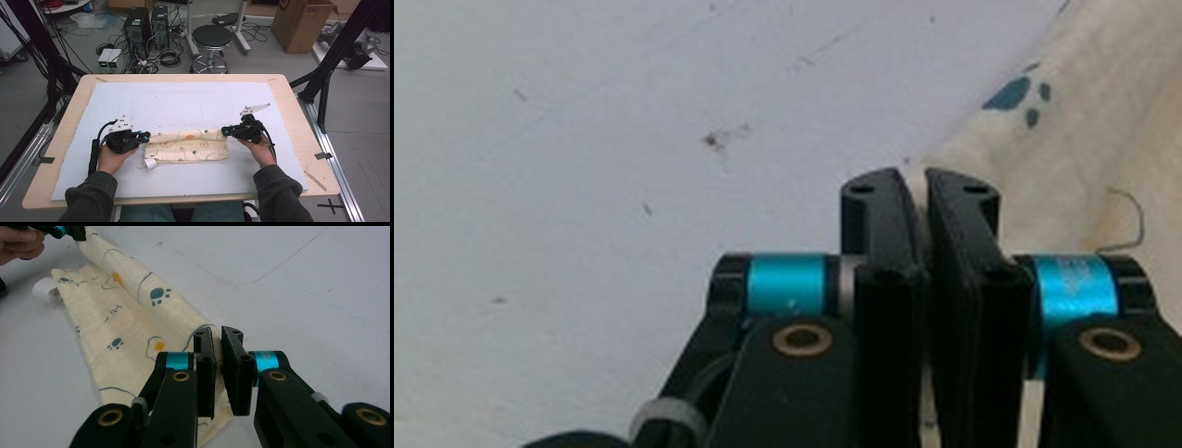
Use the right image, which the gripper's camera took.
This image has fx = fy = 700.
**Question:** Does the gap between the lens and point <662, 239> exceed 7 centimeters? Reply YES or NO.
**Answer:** YES

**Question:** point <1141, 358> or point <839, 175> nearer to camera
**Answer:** point <1141, 358>

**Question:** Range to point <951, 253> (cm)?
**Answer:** 8.4

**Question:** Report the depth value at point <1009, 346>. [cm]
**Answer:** 7.7

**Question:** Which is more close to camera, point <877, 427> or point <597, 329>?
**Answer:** point <877, 427>

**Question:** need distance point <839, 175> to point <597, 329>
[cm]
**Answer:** 7.1

